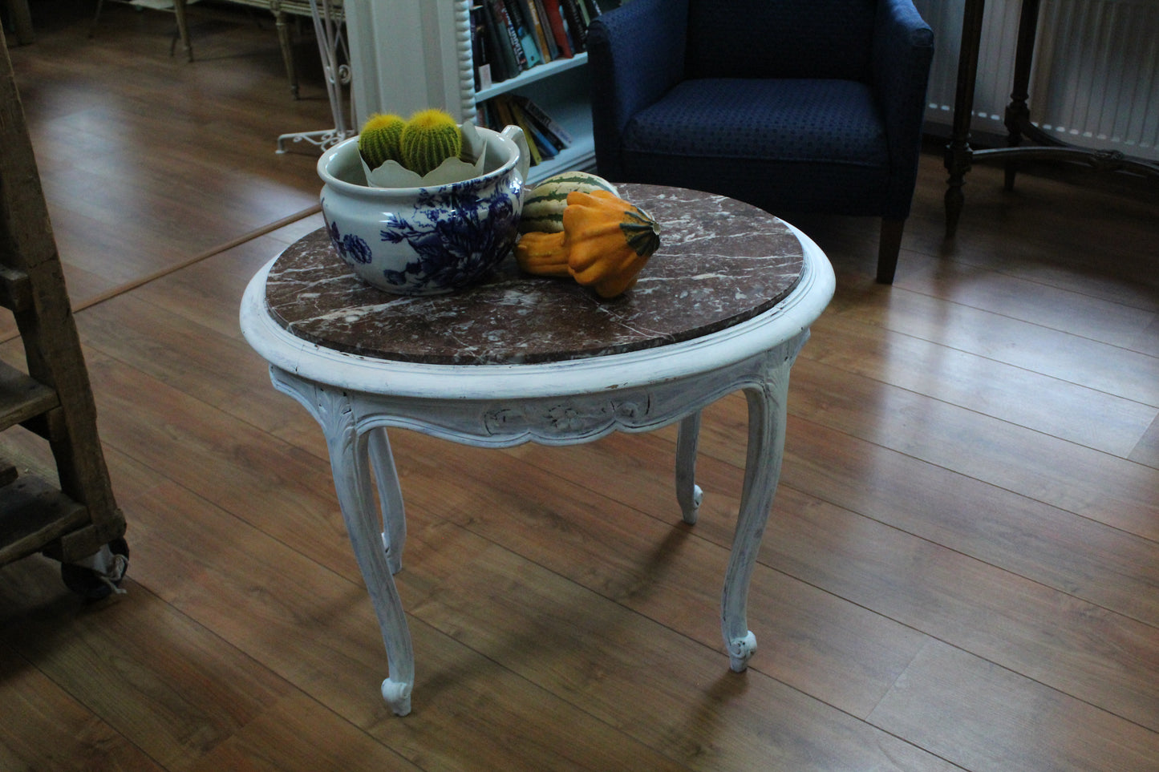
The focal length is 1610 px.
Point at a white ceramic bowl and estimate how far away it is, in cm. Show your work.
Position in the image: (424, 220)
Edges: (327, 228), (521, 210)
Size in the image = √((521 - 327)² + (228 - 210)²) = 195 px
Physical size ≈ 22.1 cm
Depth = focal length · physical size / size in the image = 1610 · 22.1 / 195 = 182.5 cm
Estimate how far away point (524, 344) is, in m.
1.775
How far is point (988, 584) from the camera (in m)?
2.253
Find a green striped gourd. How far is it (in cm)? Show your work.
Position in the image: (557, 200)
Edges: (520, 223), (599, 176)
Size in the image = √((599 - 520)² + (223 - 176)²) = 92 px
Physical size ≈ 11.0 cm
Depth = focal length · physical size / size in the image = 1610 · 11.0 / 92 = 192.5 cm
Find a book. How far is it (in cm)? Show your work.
Position in the image: (515, 122)
Edges: (496, 96), (541, 163)
Size in the image = √((541 - 496)² + (163 - 96)²) = 81 px
Physical size ≈ 17.6 cm
Depth = focal length · physical size / size in the image = 1610 · 17.6 / 81 = 349.8 cm
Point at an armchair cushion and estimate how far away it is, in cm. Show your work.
Position in the image: (763, 142)
Edges: (624, 135), (888, 151)
Size in the image = √((888 - 624)² + (151 - 135)²) = 264 px
Physical size ≈ 49.9 cm
Depth = focal length · physical size / size in the image = 1610 · 49.9 / 264 = 304.3 cm
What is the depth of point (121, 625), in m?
2.240
